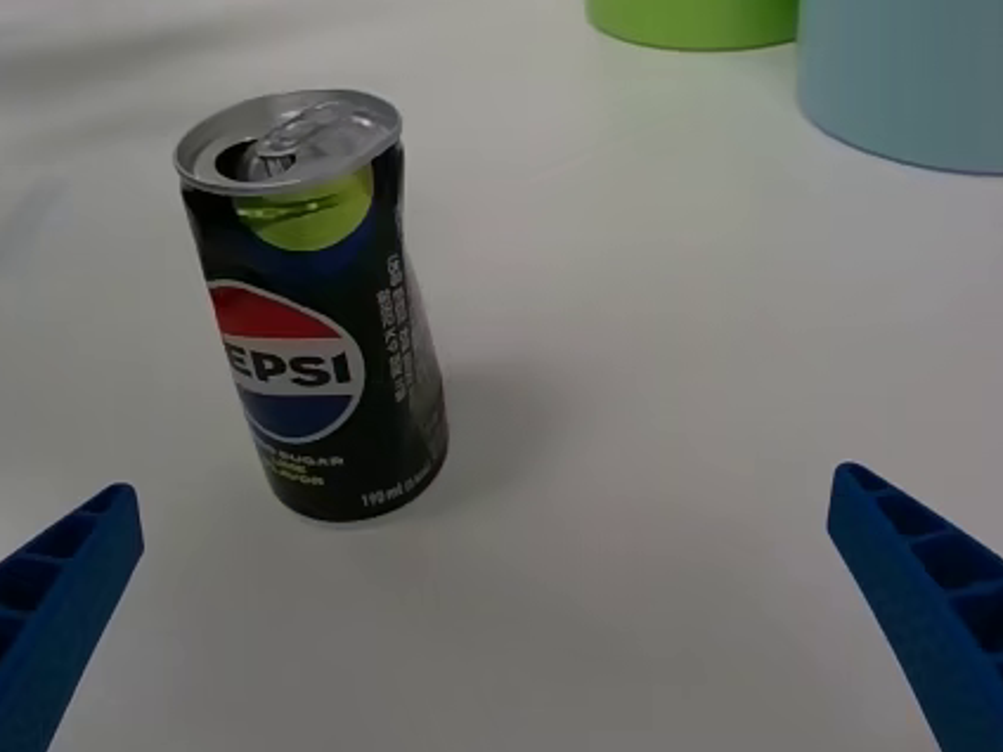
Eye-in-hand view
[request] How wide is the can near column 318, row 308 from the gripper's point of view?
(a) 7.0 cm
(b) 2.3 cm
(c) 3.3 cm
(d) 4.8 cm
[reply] (d)
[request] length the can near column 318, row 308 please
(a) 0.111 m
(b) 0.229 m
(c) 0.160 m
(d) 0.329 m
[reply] (a)
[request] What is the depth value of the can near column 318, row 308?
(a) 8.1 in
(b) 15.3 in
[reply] (a)
